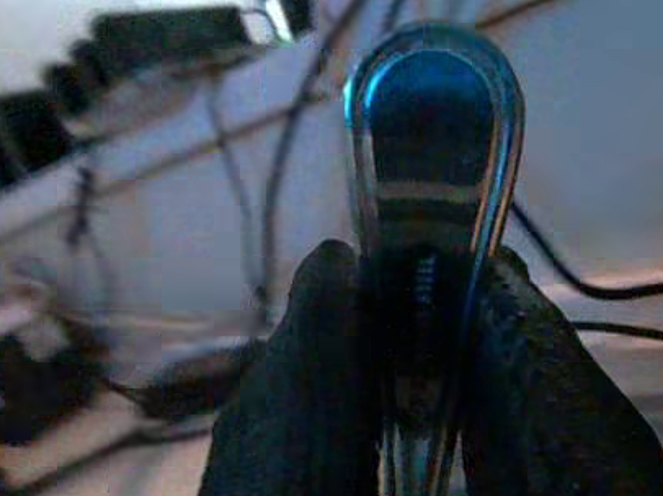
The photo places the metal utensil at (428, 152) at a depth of 81 mm.
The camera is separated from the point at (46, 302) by 718 mm.
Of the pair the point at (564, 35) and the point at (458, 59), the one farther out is the point at (564, 35).
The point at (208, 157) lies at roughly 515 mm from the camera.
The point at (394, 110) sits 82 mm from the camera.
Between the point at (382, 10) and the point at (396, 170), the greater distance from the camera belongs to the point at (382, 10).
